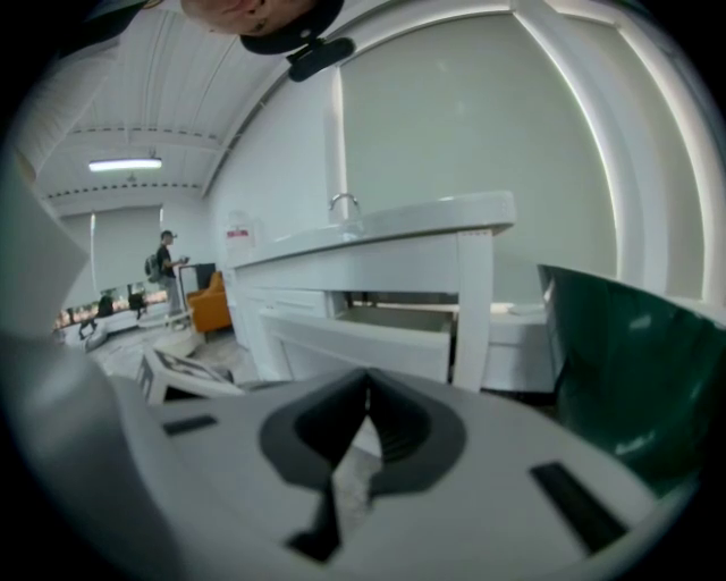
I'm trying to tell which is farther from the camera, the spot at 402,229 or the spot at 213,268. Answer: The spot at 213,268
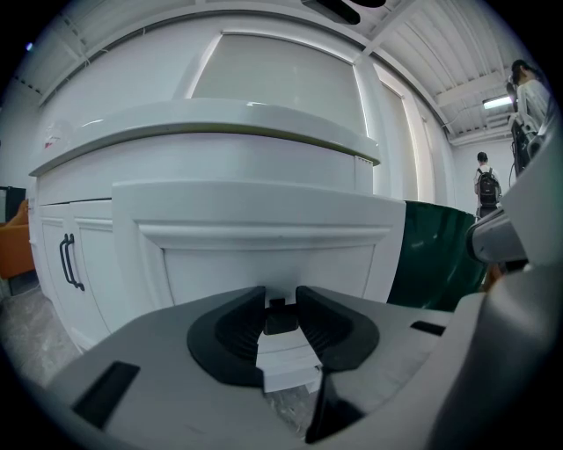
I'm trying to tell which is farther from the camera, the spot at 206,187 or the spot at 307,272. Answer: The spot at 307,272
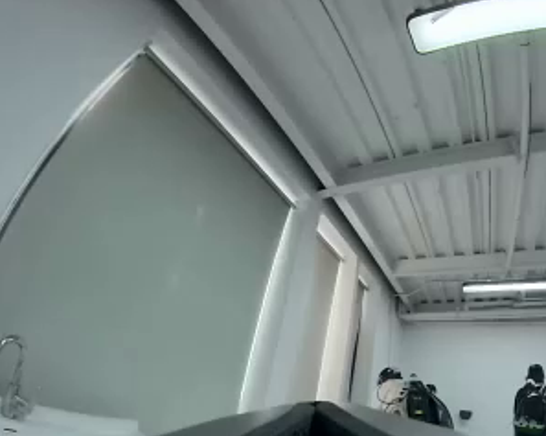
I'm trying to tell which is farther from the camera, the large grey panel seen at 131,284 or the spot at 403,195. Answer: The spot at 403,195
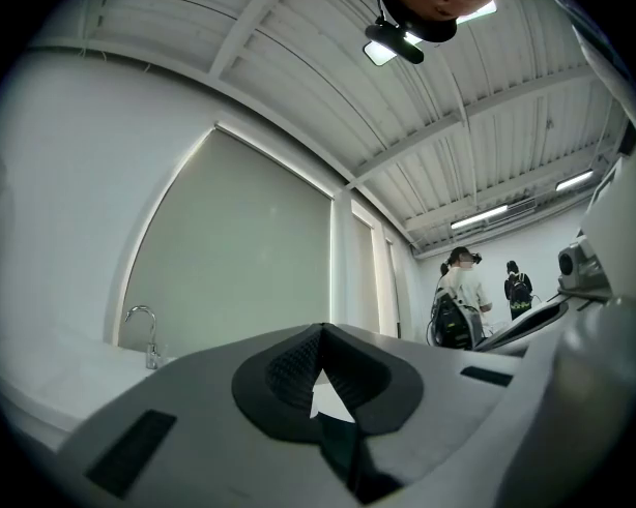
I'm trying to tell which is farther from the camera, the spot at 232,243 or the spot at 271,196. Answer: The spot at 271,196
